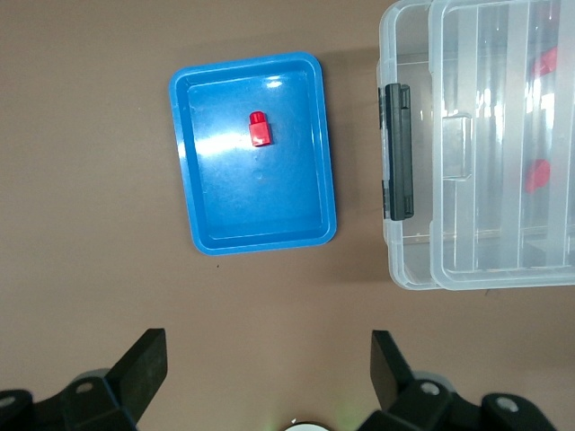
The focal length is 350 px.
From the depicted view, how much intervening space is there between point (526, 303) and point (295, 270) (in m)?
0.445

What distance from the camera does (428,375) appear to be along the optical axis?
69.0 cm

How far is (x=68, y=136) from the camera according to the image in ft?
2.094

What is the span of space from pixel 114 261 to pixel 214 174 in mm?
264

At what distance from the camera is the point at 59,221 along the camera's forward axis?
0.666 meters

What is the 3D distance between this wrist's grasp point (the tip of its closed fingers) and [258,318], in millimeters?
538

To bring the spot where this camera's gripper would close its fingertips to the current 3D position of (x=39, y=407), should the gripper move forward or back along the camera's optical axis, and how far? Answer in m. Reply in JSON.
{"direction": "back", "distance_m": 0.062}

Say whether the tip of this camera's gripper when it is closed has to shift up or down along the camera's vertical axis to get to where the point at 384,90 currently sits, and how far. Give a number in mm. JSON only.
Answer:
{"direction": "up", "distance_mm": 228}

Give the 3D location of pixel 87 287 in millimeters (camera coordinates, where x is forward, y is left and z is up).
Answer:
(687, 403, -136)

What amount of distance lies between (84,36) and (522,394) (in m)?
1.068

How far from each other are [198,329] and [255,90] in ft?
1.549

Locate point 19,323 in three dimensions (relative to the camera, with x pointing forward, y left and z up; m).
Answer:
(0.705, 0.553, -0.213)

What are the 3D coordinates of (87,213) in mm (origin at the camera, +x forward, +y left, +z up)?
(662, 388, 12)

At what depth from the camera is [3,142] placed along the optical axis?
64.4 centimetres

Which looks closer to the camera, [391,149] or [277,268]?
[391,149]

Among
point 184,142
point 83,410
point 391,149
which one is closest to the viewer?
point 83,410

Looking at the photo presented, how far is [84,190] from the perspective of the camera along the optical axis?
0.654 metres

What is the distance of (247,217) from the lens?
25.66 inches

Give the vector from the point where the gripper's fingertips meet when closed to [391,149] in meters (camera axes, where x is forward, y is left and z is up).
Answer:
(0.290, -0.142, 0.154)

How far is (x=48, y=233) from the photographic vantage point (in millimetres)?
671

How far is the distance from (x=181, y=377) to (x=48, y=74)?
63.1 centimetres

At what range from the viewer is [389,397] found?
12.0 centimetres

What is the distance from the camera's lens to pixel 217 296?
0.680 metres

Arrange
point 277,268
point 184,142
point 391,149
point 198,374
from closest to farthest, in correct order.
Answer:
point 391,149, point 184,142, point 277,268, point 198,374

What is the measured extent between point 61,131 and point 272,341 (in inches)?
22.18

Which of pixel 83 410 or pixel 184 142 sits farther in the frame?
pixel 184 142

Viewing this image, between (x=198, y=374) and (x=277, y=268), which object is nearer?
(x=277, y=268)
